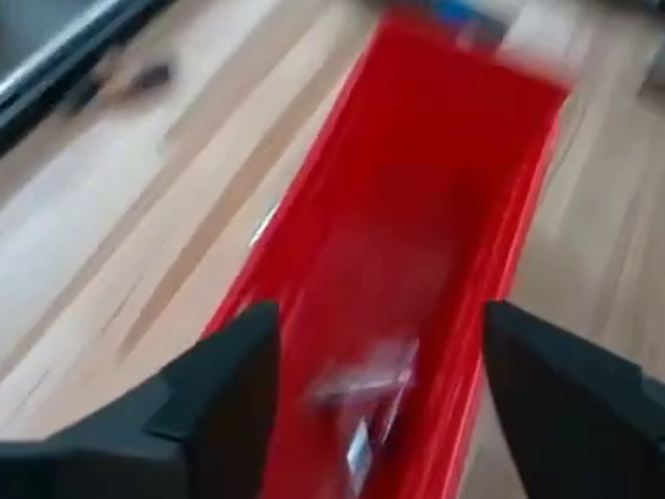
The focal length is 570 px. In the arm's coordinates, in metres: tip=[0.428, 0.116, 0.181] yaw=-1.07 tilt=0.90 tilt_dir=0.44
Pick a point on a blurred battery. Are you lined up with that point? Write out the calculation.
Blurred battery: at (362, 388)
Spot straight below the gripper: (331, 474)
Gap right in the picture: about 0.015 m
Gap up in the picture: about 0.041 m
Picture right, in the arm's axes = (cos(yaw), sin(yaw)) = (cos(-1.07), sin(-1.07)) = (0.480, -0.877)
Picture up, in the arm's axes = (-sin(yaw), cos(yaw)) = (0.877, 0.480)
Move = gap right * picture right + gap up * picture up = 0.015 * (0.480, -0.877) + 0.041 * (0.877, 0.480) = (0.043, 0.007) m
Target = tip + move = (0.428, 0.116) + (0.043, 0.007) = (0.471, 0.123) m
Distance to move = sqrt(0.043^2 + 0.007^2) = 0.044 m
Lined up (within 0.02 m)? 0.044 >= 0.02, so no
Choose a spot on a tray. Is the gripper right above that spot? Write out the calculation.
Tray: at (431, 175)
Spot straight below the gripper: (331, 474)
Gap right in the picture: about 0.062 m
Gap up in the picture: about 0.175 m
Picture right, in the arm's axes = (cos(yaw), sin(yaw)) = (cos(-1.07), sin(-1.07)) = (0.480, -0.877)
Picture up, in the arm's axes = (-sin(yaw), cos(yaw)) = (0.877, 0.480)
Move = gap right * picture right + gap up * picture up = 0.062 * (0.480, -0.877) + 0.175 * (0.877, 0.480) = (0.183, 0.030) m
Target = tip + move = (0.428, 0.116) + (0.183, 0.030) = (0.611, 0.146) m
Distance to move = sqrt(0.183^2 + 0.030^2) = 0.185 m
Lined up (within 0.02 m)? 0.185 >= 0.02, so no
